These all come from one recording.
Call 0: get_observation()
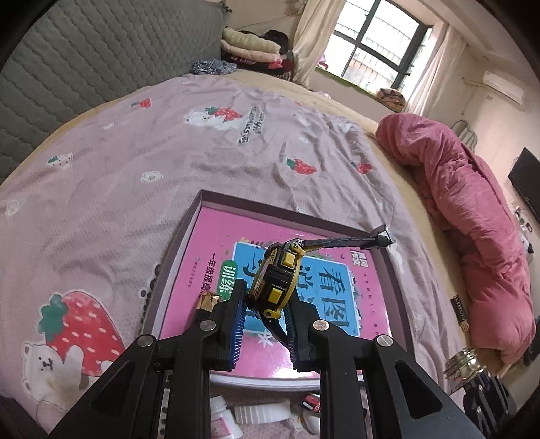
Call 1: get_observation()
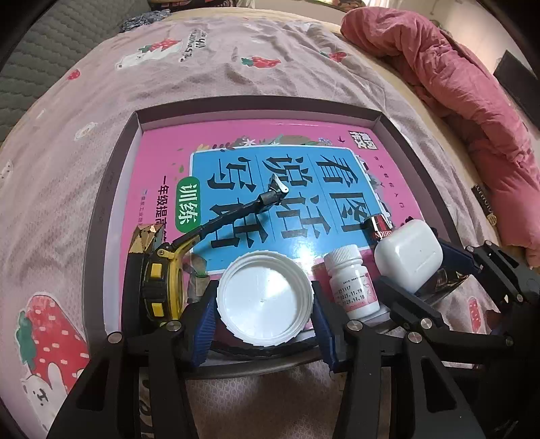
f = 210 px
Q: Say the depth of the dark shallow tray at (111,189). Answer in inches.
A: approximately 5.1 inches
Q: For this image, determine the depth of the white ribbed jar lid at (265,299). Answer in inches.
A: approximately 4.2 inches
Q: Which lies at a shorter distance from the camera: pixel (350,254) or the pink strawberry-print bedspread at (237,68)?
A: pixel (350,254)
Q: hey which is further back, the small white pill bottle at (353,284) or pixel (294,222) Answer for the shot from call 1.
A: pixel (294,222)
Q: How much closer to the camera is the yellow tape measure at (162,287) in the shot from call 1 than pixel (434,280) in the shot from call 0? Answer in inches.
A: 10.4 inches
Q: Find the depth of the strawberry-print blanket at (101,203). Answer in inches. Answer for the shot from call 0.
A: approximately 8.9 inches
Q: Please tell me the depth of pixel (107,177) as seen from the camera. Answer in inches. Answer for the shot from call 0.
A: approximately 10.1 inches
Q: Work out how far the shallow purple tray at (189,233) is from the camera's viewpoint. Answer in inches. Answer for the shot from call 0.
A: approximately 9.7 inches
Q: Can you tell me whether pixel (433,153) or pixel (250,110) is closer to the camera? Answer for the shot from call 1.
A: pixel (250,110)
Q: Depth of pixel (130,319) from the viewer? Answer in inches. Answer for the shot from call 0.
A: approximately 6.5 inches
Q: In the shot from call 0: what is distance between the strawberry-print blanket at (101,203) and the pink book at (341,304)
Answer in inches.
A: approximately 14.1 inches
